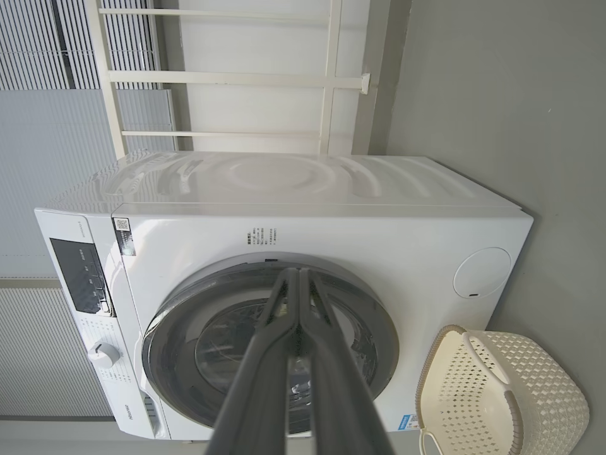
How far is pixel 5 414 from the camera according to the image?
1.818 meters

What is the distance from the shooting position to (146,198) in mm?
484

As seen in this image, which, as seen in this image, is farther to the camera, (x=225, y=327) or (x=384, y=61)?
(x=384, y=61)

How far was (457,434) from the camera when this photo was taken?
60.2 centimetres

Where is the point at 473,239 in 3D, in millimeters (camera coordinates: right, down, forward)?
(272, 19, 504)

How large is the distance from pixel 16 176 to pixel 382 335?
154.6 cm

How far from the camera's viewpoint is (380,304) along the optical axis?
19.39 inches

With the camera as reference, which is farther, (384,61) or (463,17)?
(384,61)

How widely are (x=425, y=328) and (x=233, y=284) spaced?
0.373m

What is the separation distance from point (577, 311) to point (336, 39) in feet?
3.376

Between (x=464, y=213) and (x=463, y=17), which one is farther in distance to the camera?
(x=463, y=17)

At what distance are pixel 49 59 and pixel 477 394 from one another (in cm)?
165.3

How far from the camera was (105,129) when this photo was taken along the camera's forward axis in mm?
1169

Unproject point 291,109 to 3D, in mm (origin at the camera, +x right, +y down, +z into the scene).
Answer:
(-41, -441, 1152)

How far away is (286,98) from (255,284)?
0.875 meters

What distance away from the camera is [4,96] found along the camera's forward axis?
3.553 ft

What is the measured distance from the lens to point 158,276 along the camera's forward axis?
1.592ft

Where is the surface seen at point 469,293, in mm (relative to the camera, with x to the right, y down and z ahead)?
(293, 117, 555)

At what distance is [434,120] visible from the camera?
33.75 inches

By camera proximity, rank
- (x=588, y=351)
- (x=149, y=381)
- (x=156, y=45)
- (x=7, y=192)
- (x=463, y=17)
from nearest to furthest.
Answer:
(x=588, y=351), (x=149, y=381), (x=463, y=17), (x=156, y=45), (x=7, y=192)

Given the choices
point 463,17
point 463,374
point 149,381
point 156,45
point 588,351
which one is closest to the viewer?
point 588,351

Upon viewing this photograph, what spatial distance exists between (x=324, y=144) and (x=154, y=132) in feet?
2.092

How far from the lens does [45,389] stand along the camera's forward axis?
1746 mm
